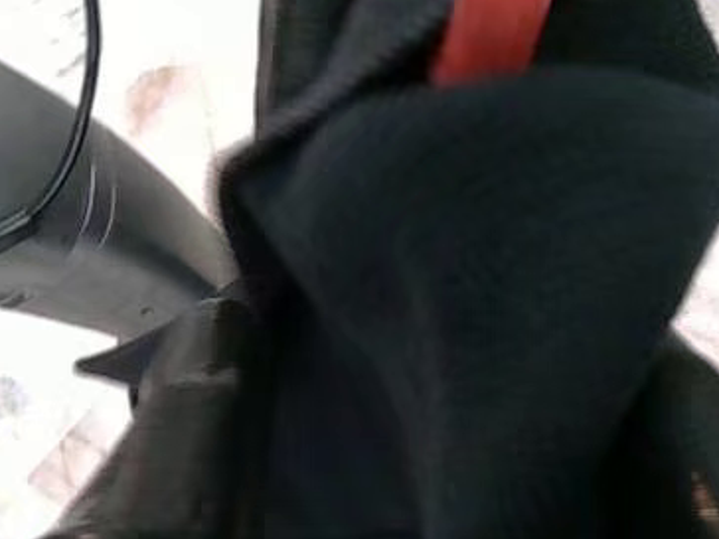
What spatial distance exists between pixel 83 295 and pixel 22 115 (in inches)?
3.47

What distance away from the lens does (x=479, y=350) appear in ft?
0.200

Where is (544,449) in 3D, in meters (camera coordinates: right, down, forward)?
(0.015, 0.014, 0.063)

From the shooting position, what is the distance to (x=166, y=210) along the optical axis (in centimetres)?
37.1

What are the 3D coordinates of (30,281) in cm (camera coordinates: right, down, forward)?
(-13.7, 0.5, 32.6)

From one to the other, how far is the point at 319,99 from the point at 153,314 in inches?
13.52

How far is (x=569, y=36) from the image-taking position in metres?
0.062

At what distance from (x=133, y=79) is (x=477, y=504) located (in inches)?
43.33

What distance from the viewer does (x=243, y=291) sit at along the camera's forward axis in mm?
89

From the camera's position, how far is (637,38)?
0.064 meters

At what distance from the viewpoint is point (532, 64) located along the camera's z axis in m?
0.062

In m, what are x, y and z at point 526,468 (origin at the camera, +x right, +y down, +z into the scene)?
(0.014, 0.016, 0.064)

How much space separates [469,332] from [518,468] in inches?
0.50

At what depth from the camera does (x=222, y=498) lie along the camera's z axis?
0.204ft

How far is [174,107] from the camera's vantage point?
105.4cm

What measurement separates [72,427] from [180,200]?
22.52 inches

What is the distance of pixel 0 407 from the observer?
881mm

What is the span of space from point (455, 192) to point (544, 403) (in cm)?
1.8
